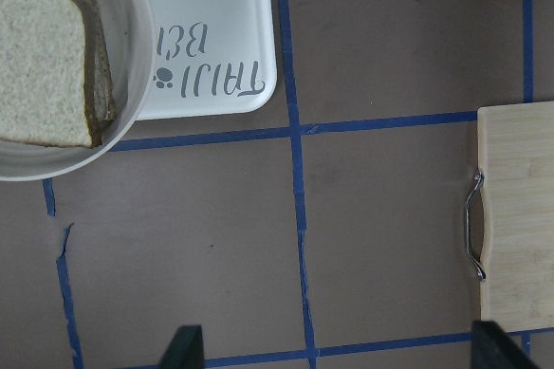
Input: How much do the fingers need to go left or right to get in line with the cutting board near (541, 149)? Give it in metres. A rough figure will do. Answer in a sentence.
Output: My estimate is 0.23 metres right.
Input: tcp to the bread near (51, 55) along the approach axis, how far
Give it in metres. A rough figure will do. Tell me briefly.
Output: Roughly 0.13 metres ahead of the tips.
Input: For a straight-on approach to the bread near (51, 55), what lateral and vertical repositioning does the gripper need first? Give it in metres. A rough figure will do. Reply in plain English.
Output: Needs 0.17 metres left and 0.12 metres up to point at the bread near (51, 55).
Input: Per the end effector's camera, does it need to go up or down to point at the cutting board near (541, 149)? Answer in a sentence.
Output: Shift up.
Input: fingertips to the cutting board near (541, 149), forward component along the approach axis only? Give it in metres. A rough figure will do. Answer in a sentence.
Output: That'd be 0.29 metres.
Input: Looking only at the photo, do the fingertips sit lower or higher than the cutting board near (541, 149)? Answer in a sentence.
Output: The fingertips are lower in the photo.
